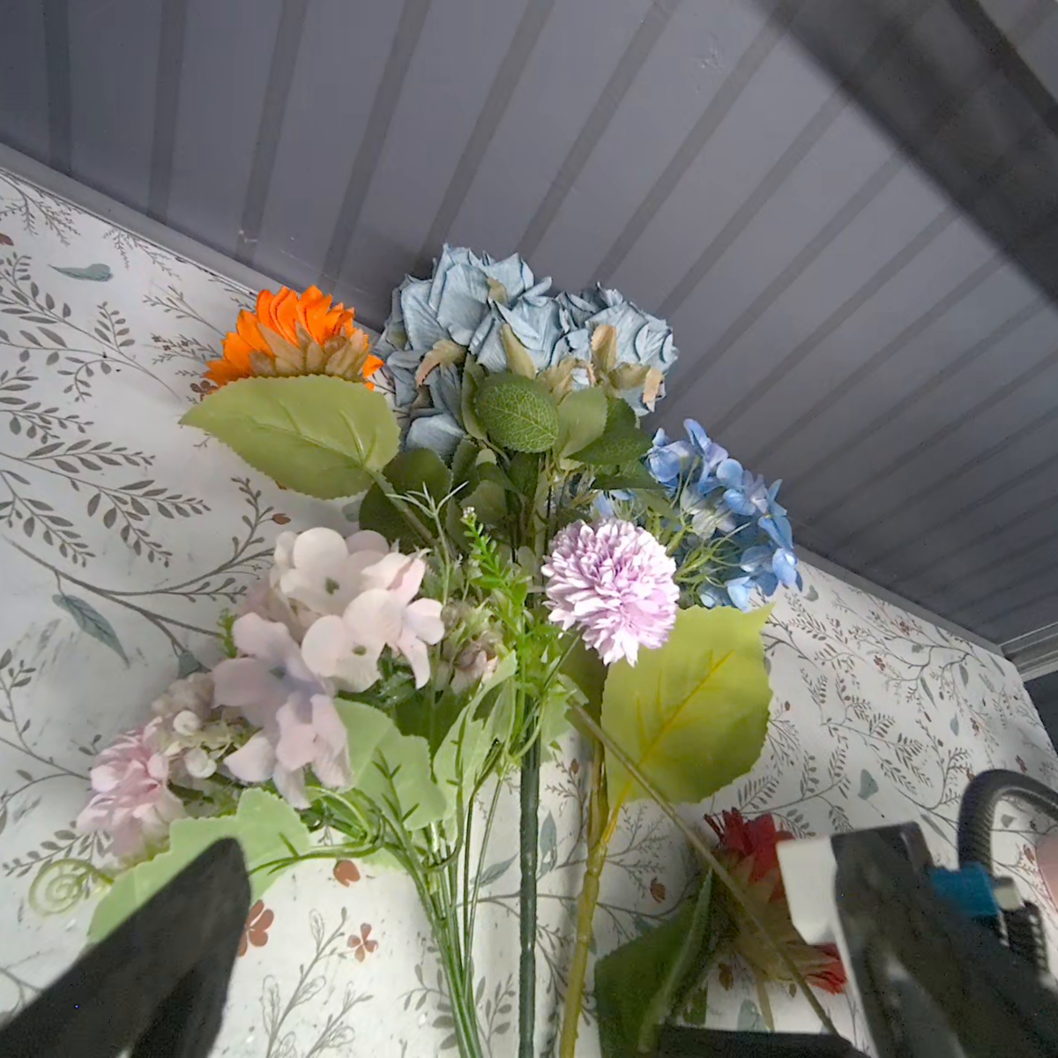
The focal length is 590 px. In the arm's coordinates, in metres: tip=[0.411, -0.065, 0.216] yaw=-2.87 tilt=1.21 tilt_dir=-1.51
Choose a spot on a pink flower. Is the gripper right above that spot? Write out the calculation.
Pink flower: at (612, 589)
Spot straight below the gripper: (272, 982)
Gap right in the picture ≈ 0.080 m
Gap up in the picture ≈ 0.120 m
Picture right, in the arm's axes = (cos(yaw), sin(yaw)) = (cos(-2.87), sin(-2.87)) = (-0.963, -0.268)
Picture up, in the arm's axes = (-sin(yaw), cos(yaw)) = (0.268, -0.963)
Move = gap right · picture right + gap up · picture up = 0.080 · (-0.963, -0.268) + 0.120 · (0.268, -0.963) = (-0.045, -0.137) m
New position = tip + move = (0.411, -0.065) + (-0.045, -0.137) = (0.366, -0.202) m
Distance to move = √((-0.045)² + (-0.137)²) = 0.144 m
Lined up (within 0.02 m)? 0.144 ≥ 0.02, so no
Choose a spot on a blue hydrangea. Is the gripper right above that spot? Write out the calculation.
Blue hydrangea: at (724, 497)
Spot straight below the gripper: (272, 982)
Gap right in the picture ≈ 0.202 m
Gap up in the picture ≈ 0.244 m
Picture right, in the arm's axes = (cos(yaw), sin(yaw)) = (cos(-2.87), sin(-2.87)) = (-0.963, -0.268)
Picture up, in the arm's axes = (-sin(yaw), cos(yaw)) = (0.268, -0.963)
Move = gap right · picture right + gap up · picture up = 0.202 · (-0.963, -0.268) + 0.244 · (0.268, -0.963) = (-0.129, -0.289) m
New position = tip + move = (0.411, -0.065) + (-0.129, -0.289) = (0.282, -0.354) m
Distance to move = √((-0.129)² + (-0.289)²) = 0.316 m
Lined up (within 0.02 m)? 0.316 ≥ 0.02, so no
